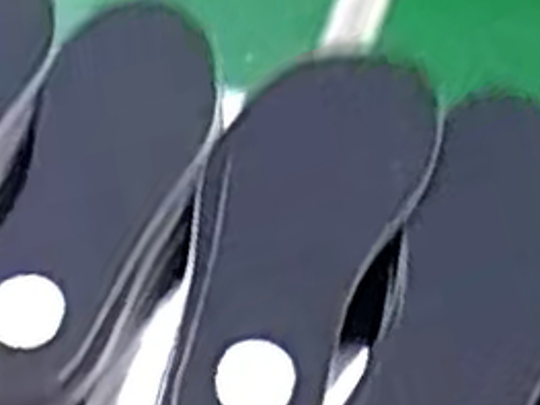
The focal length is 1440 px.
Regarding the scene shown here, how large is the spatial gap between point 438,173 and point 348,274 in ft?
0.205

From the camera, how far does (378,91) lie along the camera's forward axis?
0.610 meters

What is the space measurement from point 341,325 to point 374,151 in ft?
0.272

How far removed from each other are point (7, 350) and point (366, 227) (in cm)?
14.7

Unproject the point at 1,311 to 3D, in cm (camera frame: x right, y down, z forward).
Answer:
(-10.3, 4.2, 54.7)

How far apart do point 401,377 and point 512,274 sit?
0.066 meters

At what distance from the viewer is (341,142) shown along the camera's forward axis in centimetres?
59.8

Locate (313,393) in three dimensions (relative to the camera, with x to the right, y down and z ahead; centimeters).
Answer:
(1.5, 6.9, 52.9)

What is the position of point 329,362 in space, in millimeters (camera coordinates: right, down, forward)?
(22, 59, 538)

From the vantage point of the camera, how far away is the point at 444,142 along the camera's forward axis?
59.6 centimetres

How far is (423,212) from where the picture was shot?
0.581m

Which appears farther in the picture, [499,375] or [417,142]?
[417,142]

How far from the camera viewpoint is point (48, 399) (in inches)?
20.86

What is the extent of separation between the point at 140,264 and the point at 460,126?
0.149 metres

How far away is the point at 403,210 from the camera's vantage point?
0.578 m

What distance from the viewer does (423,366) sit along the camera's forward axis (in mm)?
542

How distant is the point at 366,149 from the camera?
1.951ft

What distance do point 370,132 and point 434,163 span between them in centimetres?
2.9

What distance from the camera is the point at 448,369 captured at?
54.0cm

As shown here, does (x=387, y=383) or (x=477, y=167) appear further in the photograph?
(x=477, y=167)
